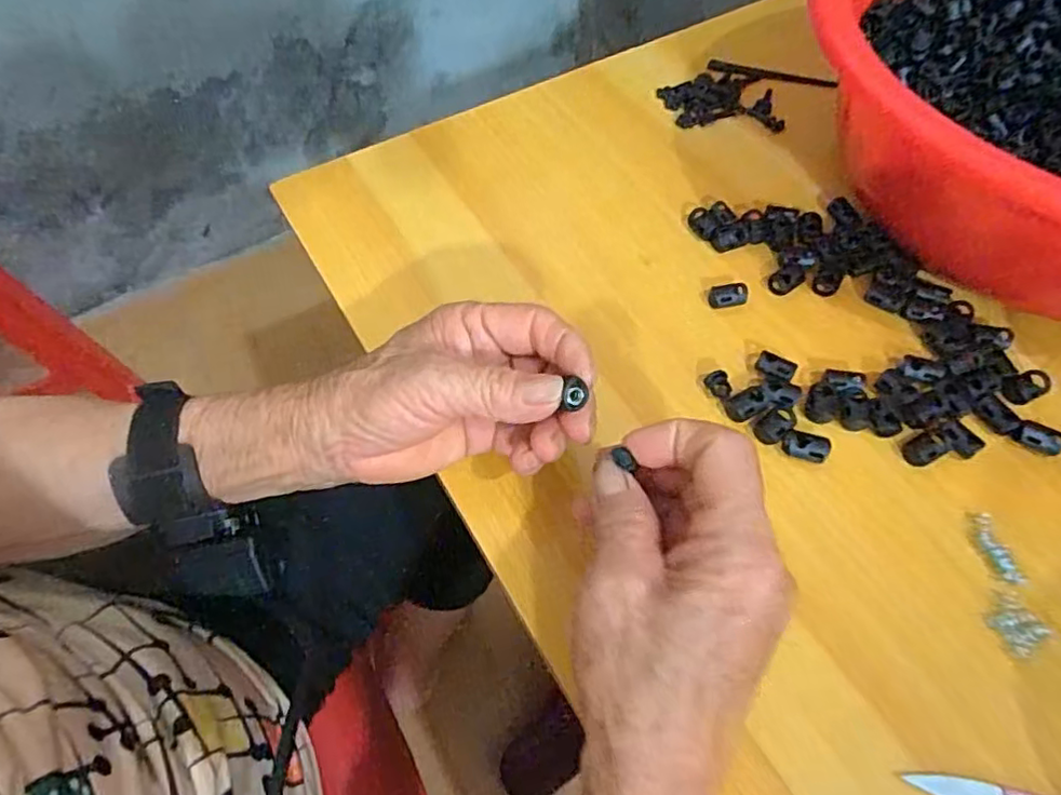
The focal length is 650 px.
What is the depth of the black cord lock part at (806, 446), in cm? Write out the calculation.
Edge pixels: (781, 439), (830, 453)
Real span ≈ 2.4 cm
Span in pixels = √((830 − 781)² + (453 − 439)²) = 51 px
Depth = focal length × real span / span in pixels = 650 × 2.4 / 51 = 30.6 cm
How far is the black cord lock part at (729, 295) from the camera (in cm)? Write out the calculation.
Edge pixels: (706, 299), (748, 292)
Real span ≈ 2.4 cm
Span in pixels = √((748 − 706)² + (299 − 292)²) = 43 px
Depth = focal length × real span / span in pixels = 650 × 2.4 / 43 = 36.3 cm
